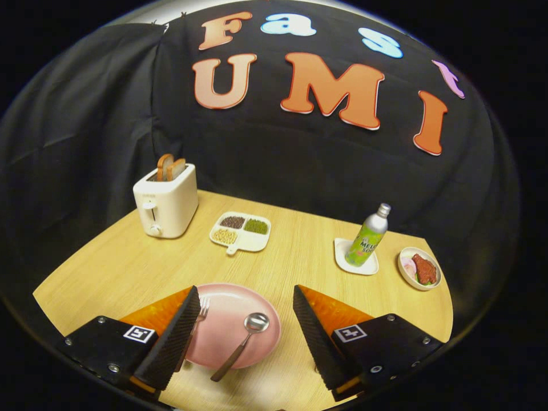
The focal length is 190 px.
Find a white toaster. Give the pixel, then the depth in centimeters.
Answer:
(165, 202), 38.7 centimeters

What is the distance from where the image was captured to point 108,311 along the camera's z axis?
197mm

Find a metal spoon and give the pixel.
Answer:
(244,339)

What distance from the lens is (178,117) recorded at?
70.7 centimetres

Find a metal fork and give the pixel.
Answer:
(201, 311)

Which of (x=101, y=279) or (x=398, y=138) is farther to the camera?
(x=398, y=138)

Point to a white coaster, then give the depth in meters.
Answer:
(367,268), 0.443 meters

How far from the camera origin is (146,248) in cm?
40.0

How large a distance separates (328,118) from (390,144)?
0.837 ft

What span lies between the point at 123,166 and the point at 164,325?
938 millimetres

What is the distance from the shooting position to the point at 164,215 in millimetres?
403

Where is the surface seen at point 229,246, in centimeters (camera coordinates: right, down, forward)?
(-11.1, 11.8, 45.2)

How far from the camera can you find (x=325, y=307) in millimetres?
103

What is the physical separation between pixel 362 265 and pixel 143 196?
593mm

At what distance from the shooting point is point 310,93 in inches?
21.80

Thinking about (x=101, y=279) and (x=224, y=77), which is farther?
(x=224, y=77)

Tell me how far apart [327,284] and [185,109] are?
0.941 metres

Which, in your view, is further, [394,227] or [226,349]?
[394,227]

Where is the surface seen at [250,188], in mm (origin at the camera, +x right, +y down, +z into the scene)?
(-102, -87, 827)

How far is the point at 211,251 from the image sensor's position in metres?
0.449

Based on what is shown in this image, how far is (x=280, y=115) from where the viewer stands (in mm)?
629

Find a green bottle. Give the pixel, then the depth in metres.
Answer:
(367, 235), 0.405 metres
